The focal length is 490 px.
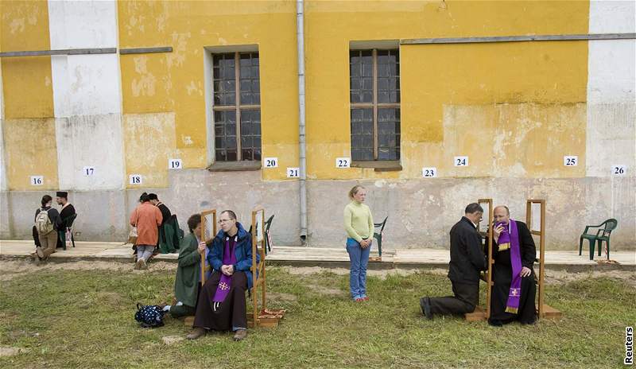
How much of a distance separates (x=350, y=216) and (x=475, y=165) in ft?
16.6

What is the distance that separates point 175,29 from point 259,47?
209 centimetres

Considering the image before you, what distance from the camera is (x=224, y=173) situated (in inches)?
462

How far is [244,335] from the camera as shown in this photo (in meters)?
5.93

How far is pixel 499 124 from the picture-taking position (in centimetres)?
1111

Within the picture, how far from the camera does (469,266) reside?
20.9ft

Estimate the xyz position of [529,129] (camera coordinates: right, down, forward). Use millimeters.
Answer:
(4776, -1246, 11055)

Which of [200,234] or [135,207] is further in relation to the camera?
[135,207]

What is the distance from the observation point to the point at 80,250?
1103 cm

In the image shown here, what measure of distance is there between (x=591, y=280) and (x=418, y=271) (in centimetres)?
303

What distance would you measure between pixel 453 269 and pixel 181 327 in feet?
12.0

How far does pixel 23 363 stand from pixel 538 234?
20.9 feet

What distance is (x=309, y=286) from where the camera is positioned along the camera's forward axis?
8531mm

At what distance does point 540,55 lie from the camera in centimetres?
1095

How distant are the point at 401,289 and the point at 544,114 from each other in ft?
18.7

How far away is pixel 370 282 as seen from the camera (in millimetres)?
8633

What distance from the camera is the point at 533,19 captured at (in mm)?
10914

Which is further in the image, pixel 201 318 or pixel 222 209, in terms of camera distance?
pixel 222 209

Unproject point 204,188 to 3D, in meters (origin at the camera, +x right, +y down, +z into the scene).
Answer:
(-2.72, 0.09, 11.79)

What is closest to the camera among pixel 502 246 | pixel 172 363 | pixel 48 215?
pixel 172 363

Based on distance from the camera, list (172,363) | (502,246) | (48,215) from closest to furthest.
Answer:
(172,363), (502,246), (48,215)

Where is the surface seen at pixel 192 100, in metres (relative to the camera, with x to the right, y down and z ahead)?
(-2.99, -2.00, 11.70)

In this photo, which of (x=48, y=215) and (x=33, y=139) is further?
(x=33, y=139)
